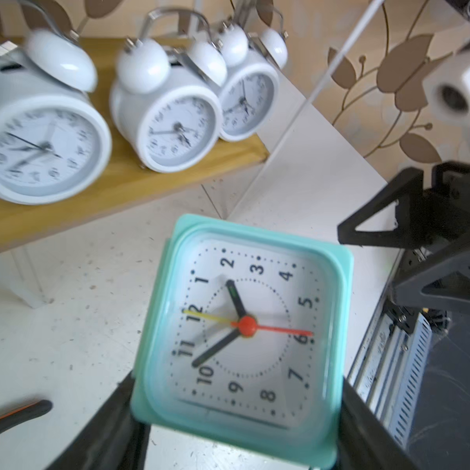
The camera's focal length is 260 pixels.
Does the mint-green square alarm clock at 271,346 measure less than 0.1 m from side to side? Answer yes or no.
yes
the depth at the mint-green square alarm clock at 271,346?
approx. 7.5 cm
